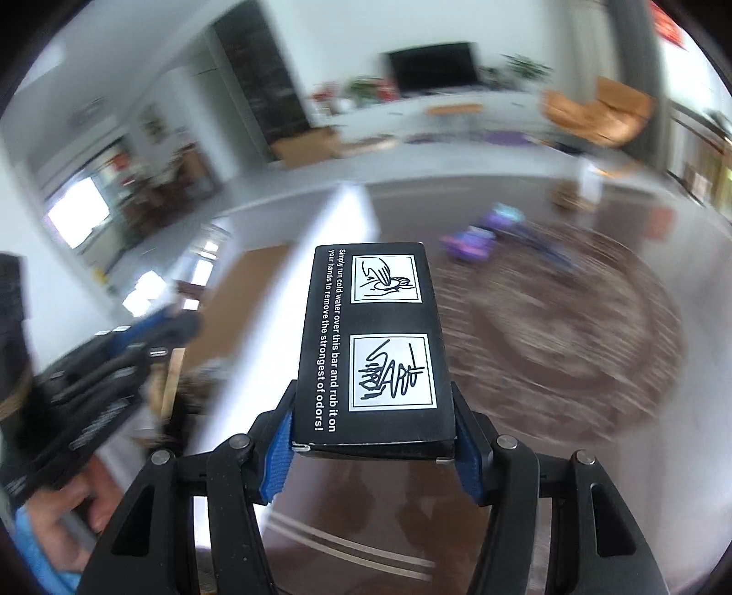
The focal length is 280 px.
Which one is closer up, point [383, 430] or point [220, 314]?
[1] point [220, 314]
[2] point [383, 430]
2
distance from camera to point [292, 412]?
[1] 7.1 inches
[2] 3.8 inches
2
Of point [245, 191] and point [506, 156], which lies nearer to the camera?
[1] point [506, 156]
[2] point [245, 191]
1
For my depth test, please say which of point [510, 378] and point [357, 132] is the farther object.
[1] point [510, 378]
[2] point [357, 132]
2
How far is it from point [220, 314] over to point [506, 156]?
[1] 33.3 inches
[2] 85.0 inches
[3] 53.2 inches
[4] 135.8 inches
2
Give the 3D distance separating point [357, 132] and point [510, 378].
[1] 57.8 inches
[2] 250.5 inches
[3] 120.3 inches
[4] 521.3 inches
3
